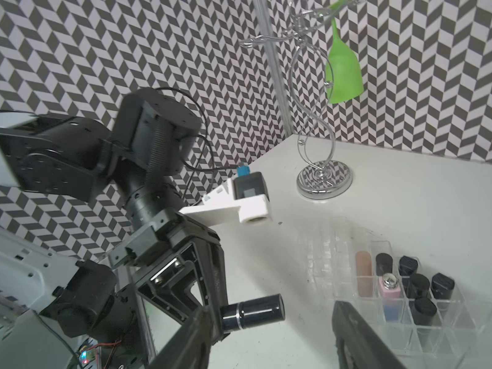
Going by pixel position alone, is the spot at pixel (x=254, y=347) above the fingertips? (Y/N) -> N.
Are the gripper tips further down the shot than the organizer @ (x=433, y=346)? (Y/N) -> N.
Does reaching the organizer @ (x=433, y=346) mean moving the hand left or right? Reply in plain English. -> That's right.
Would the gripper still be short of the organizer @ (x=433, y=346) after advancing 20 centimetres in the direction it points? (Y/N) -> N
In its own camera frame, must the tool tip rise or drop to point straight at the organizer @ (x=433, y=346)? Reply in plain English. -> That's a move down.
